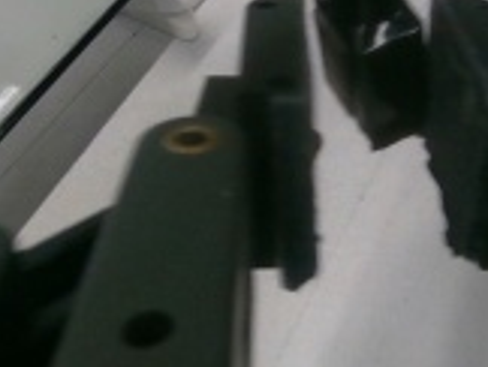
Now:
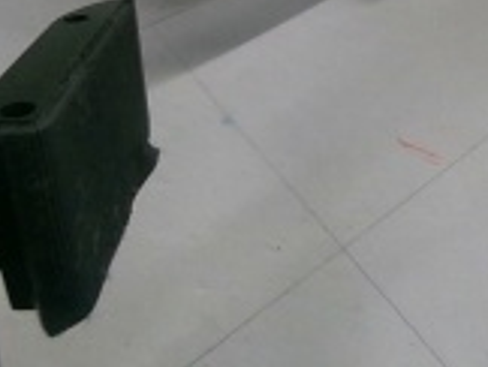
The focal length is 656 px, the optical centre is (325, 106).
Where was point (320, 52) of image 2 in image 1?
out of view
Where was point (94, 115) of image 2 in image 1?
on the gripper
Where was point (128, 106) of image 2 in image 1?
on the gripper
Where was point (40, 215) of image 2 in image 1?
on the gripper
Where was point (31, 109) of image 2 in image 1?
on the gripper
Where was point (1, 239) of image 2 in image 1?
on the gripper
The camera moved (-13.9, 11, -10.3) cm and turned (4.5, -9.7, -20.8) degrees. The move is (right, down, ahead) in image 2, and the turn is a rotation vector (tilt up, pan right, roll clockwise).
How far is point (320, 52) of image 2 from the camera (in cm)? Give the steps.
Match in image 1: out of view, so can't triangulate
Depth by eye ≈ 21.5 cm
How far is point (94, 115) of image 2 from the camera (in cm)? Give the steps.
Match in image 1: it moves with the camera, so can't triangulate
Depth by eye ≈ 9.1 cm
